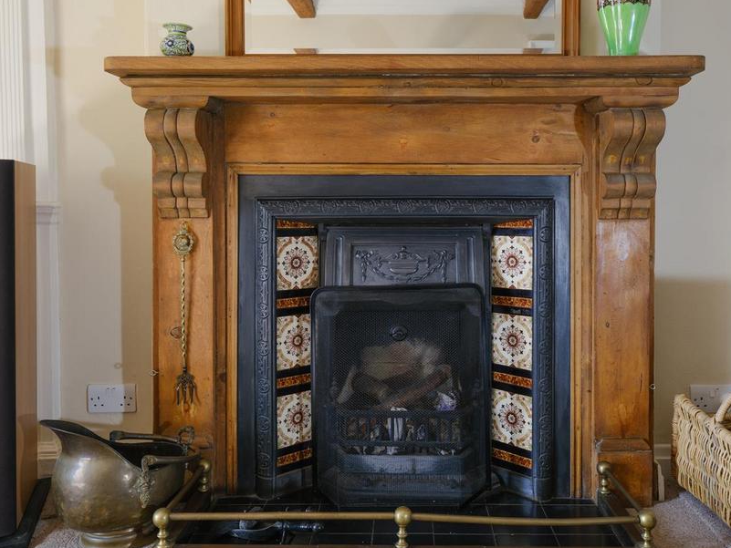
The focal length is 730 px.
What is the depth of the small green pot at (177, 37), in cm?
199.9
